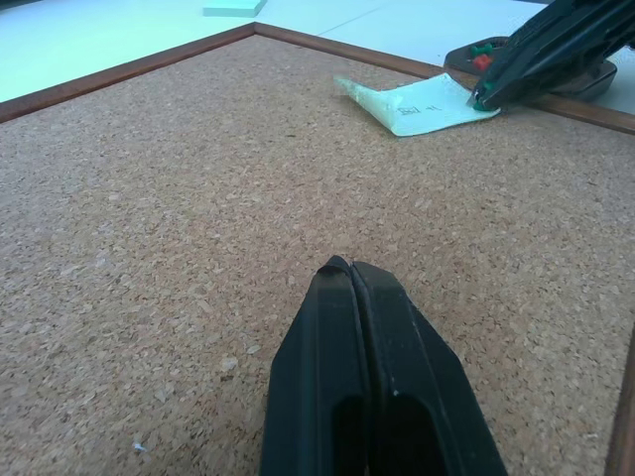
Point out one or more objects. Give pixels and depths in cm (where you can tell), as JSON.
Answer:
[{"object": "dark tray", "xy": [584, 79]}, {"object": "pushpin", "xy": [479, 100], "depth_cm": 18.9}]

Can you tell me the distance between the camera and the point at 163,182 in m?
0.150

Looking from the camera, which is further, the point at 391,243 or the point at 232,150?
the point at 232,150

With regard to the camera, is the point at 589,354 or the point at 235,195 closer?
the point at 589,354

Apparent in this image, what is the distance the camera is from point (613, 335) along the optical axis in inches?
4.03

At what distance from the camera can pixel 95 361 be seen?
0.314 ft

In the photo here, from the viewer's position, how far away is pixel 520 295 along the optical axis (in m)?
0.112

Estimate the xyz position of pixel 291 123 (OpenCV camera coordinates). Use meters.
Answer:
(-0.013, -0.056, 0.185)

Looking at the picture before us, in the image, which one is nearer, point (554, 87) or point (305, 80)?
point (554, 87)

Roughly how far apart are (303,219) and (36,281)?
0.083 m

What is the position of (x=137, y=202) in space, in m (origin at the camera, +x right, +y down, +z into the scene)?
(-0.066, -0.014, 0.141)

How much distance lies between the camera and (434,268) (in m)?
0.119

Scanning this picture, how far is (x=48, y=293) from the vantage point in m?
0.111

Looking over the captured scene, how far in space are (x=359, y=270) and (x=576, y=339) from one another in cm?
6.2

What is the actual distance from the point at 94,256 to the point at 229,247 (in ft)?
0.138

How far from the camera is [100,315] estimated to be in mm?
106

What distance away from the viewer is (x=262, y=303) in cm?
10.9
